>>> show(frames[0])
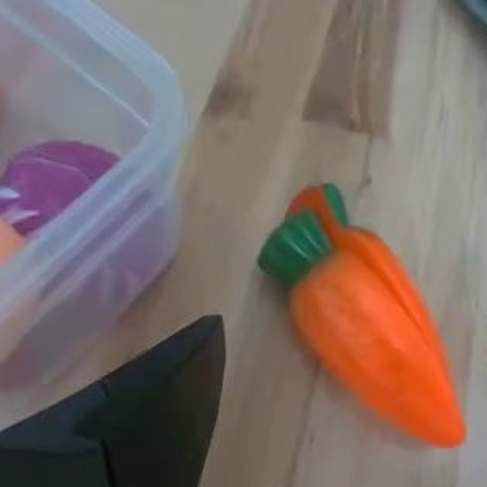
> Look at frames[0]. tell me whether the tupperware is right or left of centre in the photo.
Left
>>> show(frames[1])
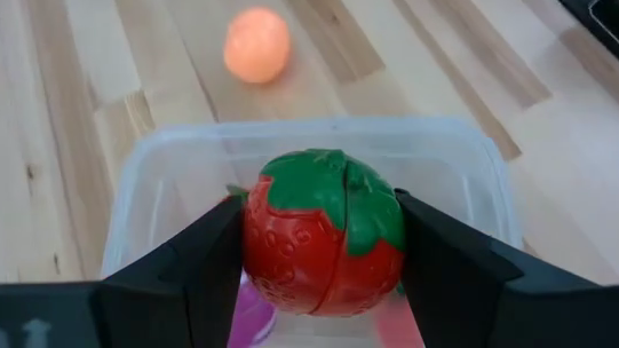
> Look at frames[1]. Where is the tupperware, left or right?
Left
